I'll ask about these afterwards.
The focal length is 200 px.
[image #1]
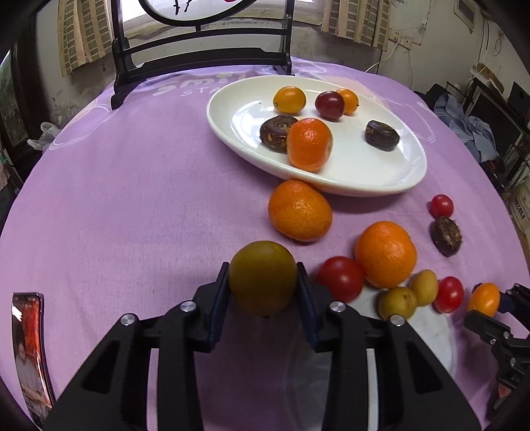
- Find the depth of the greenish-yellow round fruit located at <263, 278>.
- 9.5 centimeters
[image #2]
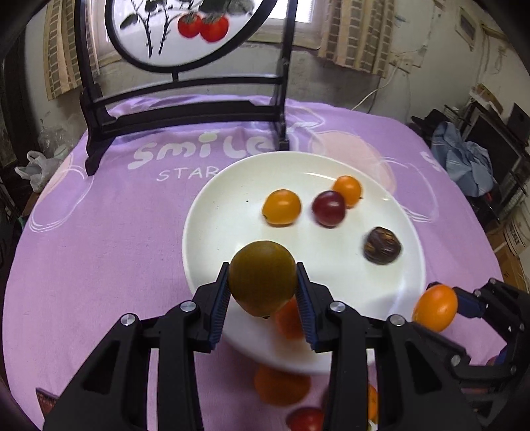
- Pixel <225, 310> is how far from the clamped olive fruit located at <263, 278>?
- 2.5 centimeters
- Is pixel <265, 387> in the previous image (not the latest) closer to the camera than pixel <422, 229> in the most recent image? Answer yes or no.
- Yes
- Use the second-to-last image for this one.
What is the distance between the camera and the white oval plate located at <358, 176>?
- 17.4 centimeters
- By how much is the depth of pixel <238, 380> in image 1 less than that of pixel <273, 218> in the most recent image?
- 11.5 centimeters
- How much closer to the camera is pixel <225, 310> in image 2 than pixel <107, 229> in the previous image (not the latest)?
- 4.1 centimeters
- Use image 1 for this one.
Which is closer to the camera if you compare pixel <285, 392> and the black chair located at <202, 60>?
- Pixel <285, 392>
